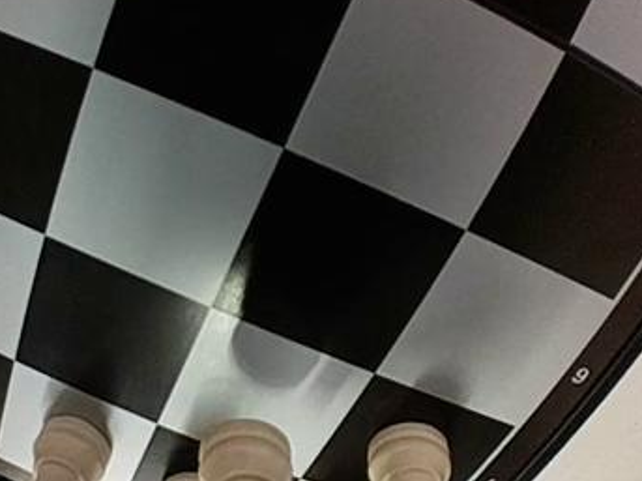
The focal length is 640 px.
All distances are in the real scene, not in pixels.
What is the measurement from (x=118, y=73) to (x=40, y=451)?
0.255 ft

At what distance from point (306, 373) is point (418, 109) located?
0.168ft

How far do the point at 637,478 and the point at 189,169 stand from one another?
13.6cm

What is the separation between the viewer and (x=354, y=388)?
0.380ft

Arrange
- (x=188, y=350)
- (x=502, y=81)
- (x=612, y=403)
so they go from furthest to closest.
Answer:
1. (x=612, y=403)
2. (x=188, y=350)
3. (x=502, y=81)

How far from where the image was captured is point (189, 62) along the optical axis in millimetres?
90

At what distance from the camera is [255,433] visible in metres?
0.100

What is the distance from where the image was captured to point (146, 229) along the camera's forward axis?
0.337ft

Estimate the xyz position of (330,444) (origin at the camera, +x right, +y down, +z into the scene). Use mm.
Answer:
(2, 40, 123)

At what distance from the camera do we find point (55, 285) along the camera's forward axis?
109 mm

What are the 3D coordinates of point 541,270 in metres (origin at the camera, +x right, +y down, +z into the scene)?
(0.037, 0.005, 0.104)

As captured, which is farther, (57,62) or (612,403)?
(612,403)

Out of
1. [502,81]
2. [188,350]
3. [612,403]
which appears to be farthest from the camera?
[612,403]

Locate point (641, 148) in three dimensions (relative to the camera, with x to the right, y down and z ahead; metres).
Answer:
(0.051, -0.014, 0.094)

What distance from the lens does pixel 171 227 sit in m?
0.102

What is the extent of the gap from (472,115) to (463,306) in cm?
3.3

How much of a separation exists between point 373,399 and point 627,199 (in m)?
0.057

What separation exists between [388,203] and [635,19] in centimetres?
4.8

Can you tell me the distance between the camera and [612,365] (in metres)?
0.112

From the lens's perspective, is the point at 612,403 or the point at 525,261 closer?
the point at 525,261

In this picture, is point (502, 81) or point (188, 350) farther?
point (188, 350)

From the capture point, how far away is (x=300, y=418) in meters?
0.120

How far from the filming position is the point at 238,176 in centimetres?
9.8
